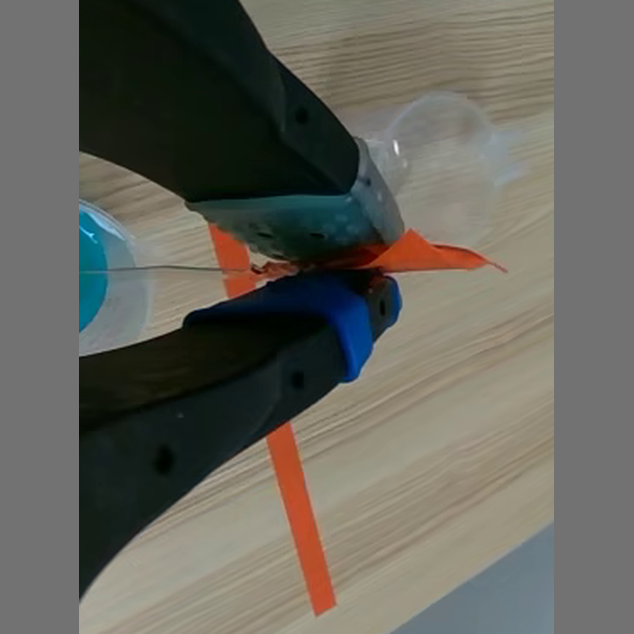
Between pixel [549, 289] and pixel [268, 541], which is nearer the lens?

pixel [268, 541]

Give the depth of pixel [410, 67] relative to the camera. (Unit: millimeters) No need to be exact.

460 mm

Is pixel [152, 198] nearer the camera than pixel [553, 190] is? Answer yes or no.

yes

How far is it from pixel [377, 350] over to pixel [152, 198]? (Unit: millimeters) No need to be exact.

196 mm

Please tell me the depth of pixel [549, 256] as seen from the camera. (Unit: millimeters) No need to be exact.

563 mm

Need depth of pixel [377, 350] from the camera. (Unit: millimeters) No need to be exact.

501 mm

